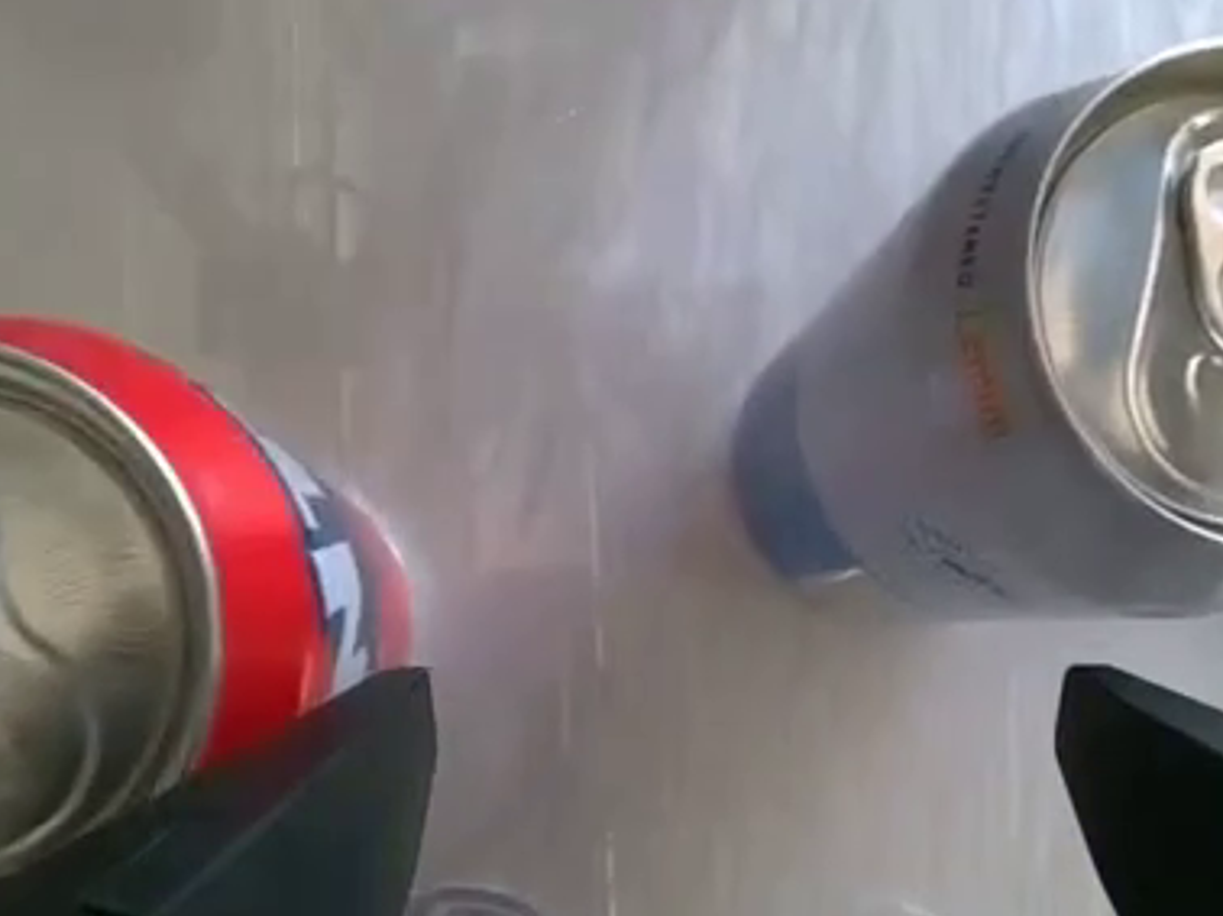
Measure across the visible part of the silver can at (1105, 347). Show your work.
Physical size ≈ 5.7 cm
Endpoints: (1019, 110), (1201, 609)
Apparent size = √((1201 − 1019)² + (609 − 110)²) = 531 px
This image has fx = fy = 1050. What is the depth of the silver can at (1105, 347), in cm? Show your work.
Distance = focal length × physical size / apparent size = 1050 × 5.7 / 531 = 11.3 cm
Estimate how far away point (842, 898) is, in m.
0.22
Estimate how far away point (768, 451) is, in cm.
19.4
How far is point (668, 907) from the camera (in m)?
0.21
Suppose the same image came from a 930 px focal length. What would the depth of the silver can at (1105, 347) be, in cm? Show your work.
Distance = focal length × physical size / apparent size = 930 × 5.7 / 531 = 10.0 cm
